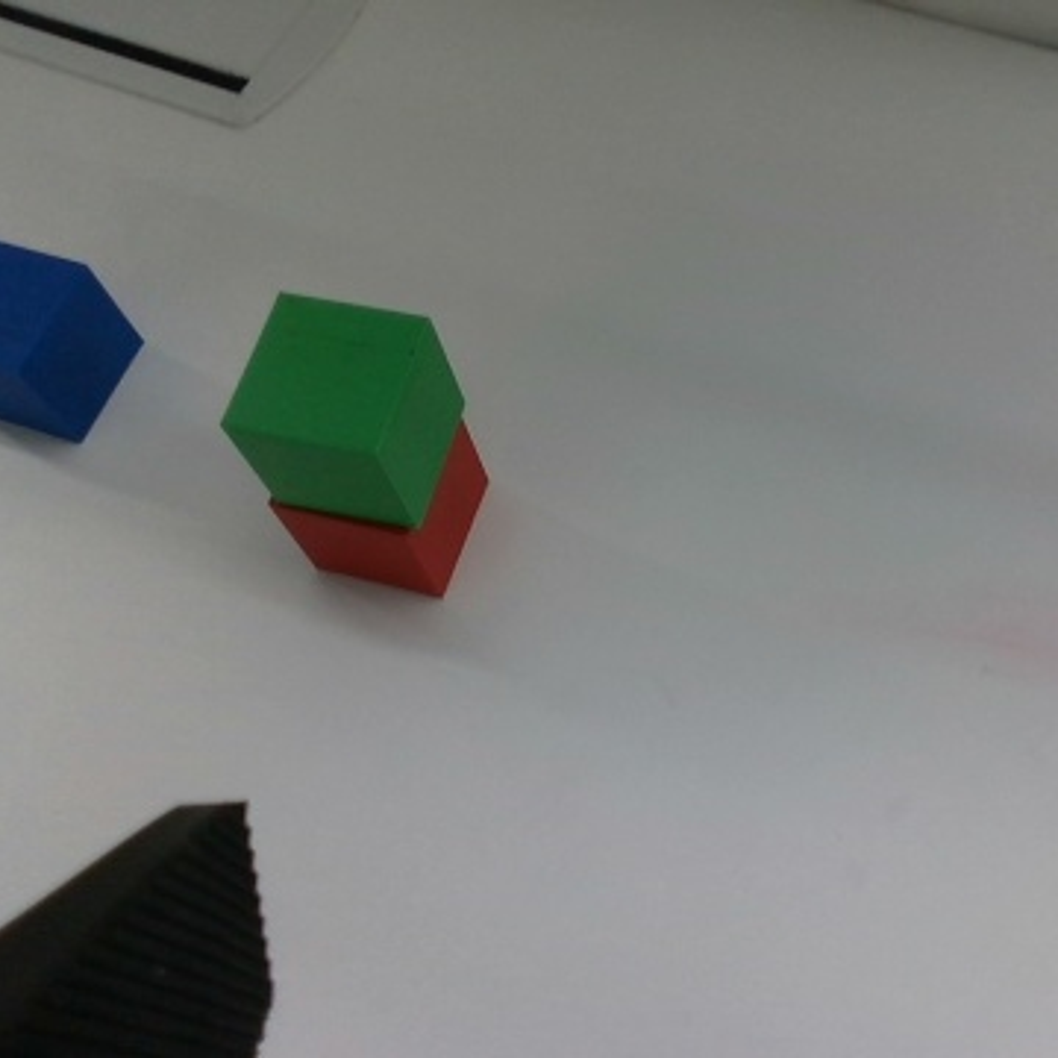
Does the small solid bright-green cube at (345, 409) surpass 20 cm in width?
A. Yes
B. No
B.

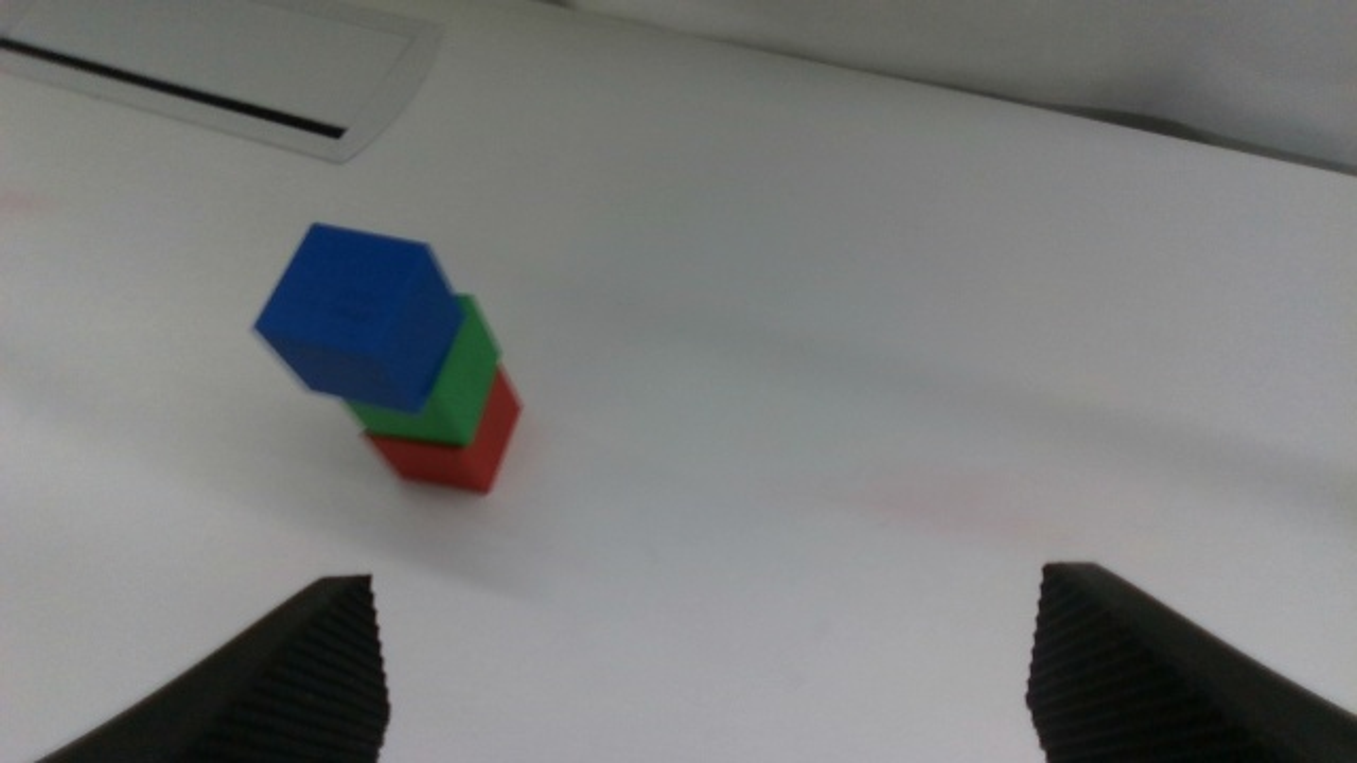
Does the small solid royal-blue cube at (361, 318) surpass 10 cm in width?
A. No
B. Yes
A.

